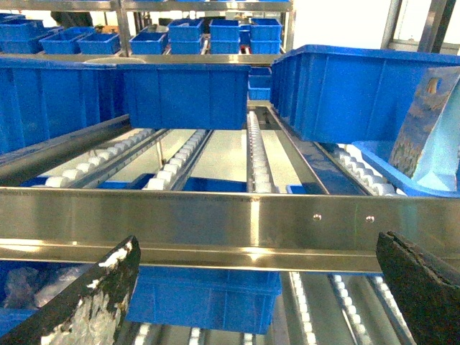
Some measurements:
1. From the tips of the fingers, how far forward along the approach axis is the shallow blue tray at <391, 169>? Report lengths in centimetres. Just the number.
26
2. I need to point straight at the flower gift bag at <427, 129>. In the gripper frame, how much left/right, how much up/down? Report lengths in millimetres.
right: 231, down: 60
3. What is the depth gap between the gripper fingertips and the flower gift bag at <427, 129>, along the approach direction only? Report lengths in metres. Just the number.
0.27
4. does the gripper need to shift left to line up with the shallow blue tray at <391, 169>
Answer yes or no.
No
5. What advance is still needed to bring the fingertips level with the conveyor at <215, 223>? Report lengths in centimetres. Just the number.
18
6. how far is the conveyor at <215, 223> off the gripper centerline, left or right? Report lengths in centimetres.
left: 3
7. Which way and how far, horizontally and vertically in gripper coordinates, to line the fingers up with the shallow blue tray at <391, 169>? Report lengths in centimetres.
right: 20, down: 11
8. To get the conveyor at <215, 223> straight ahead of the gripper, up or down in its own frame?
down
